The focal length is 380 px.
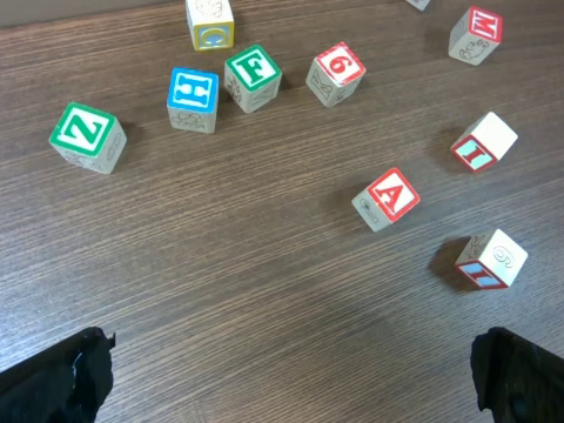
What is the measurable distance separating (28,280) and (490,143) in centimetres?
32.3

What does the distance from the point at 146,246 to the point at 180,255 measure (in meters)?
0.022

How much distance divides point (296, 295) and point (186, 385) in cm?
8.7

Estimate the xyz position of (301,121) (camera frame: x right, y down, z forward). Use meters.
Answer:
(0.015, -0.068, 0.290)

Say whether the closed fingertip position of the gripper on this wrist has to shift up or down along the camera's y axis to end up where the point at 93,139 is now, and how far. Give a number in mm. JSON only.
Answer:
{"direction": "up", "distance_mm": 77}

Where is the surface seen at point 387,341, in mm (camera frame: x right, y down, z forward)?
(72, 89, 256)

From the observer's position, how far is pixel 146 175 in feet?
0.856

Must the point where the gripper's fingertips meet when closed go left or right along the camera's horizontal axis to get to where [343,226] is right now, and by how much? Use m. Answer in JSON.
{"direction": "right", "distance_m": 0.041}

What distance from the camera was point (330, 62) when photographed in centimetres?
27.2

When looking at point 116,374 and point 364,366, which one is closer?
point 116,374

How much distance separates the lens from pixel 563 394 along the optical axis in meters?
0.066

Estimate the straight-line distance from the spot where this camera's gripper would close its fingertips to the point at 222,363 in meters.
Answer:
0.160

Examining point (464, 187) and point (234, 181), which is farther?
point (464, 187)

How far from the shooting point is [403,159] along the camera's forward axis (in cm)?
29.5

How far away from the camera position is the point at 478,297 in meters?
0.274

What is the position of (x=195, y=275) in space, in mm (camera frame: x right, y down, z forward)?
(-56, 41, 249)

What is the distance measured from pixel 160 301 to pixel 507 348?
0.671 feet

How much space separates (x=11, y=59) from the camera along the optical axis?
26.8 cm

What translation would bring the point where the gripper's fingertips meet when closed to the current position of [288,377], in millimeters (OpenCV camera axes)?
(1, 72, 146)

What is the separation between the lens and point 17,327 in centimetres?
22.7

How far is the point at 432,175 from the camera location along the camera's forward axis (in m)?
0.295

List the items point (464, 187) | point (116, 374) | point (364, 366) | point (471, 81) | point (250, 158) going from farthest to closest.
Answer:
point (471, 81), point (464, 187), point (250, 158), point (364, 366), point (116, 374)

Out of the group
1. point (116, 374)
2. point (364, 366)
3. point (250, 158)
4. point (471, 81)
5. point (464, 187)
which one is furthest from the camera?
point (471, 81)

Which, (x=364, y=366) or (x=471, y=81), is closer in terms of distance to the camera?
(x=364, y=366)

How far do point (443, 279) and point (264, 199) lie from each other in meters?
0.143

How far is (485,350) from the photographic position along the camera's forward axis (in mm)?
95

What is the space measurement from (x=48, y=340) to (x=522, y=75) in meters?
0.424
